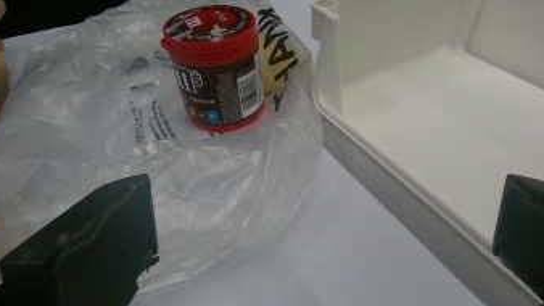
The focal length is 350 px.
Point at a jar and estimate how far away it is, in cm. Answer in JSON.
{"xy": [214, 63], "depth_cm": 22.7}
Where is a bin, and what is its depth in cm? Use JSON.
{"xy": [475, 126], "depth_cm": 26.7}
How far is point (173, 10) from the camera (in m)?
0.343
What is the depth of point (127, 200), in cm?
7.4
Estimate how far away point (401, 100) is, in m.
0.291
